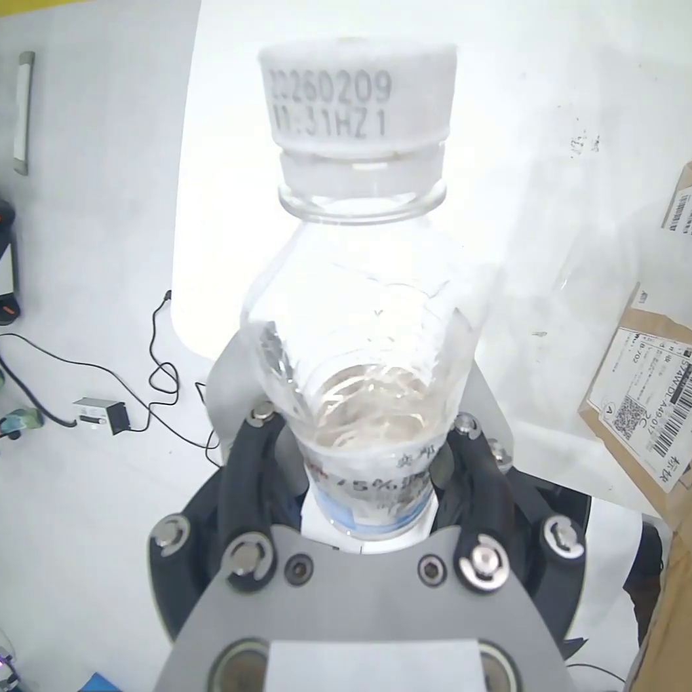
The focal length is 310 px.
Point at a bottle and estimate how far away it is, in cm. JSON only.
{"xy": [361, 327], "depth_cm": 7.8}
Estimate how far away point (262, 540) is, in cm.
6.1
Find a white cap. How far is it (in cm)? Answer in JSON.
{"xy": [358, 111], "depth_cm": 5.6}
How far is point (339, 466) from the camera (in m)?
0.091
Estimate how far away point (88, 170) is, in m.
1.140
